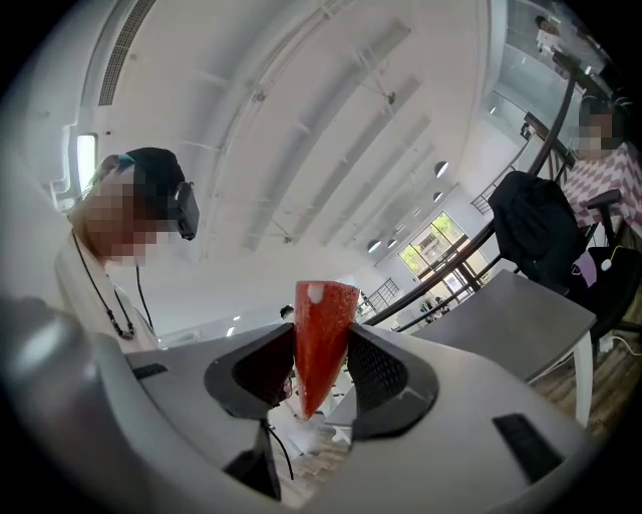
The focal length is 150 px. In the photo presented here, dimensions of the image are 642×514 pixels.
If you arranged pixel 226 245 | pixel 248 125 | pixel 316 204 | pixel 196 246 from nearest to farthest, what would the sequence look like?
pixel 248 125 < pixel 196 246 < pixel 226 245 < pixel 316 204

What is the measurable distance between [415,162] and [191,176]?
423.5 cm

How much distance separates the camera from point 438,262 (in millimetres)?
4616

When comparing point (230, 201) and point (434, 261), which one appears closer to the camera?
point (230, 201)

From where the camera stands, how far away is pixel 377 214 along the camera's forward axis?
4089 mm

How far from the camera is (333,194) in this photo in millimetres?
2721

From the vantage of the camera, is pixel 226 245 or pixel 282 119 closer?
pixel 282 119

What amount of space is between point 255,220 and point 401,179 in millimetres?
3457

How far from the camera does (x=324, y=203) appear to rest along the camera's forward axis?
268.4 cm

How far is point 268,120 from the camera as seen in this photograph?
1.17 meters

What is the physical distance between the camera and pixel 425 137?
8.166ft

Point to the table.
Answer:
(512, 322)

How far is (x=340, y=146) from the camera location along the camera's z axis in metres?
1.98

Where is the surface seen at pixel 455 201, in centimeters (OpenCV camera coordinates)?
(444.3, -174.0, 410.1)

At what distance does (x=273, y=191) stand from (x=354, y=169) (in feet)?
4.94

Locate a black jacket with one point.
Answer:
(532,232)

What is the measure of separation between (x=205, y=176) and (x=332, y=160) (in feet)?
5.70

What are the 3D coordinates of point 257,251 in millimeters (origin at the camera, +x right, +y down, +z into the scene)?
(-1231, -21, 2657)

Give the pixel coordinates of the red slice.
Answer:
(319, 337)

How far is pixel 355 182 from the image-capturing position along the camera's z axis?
9.283 feet
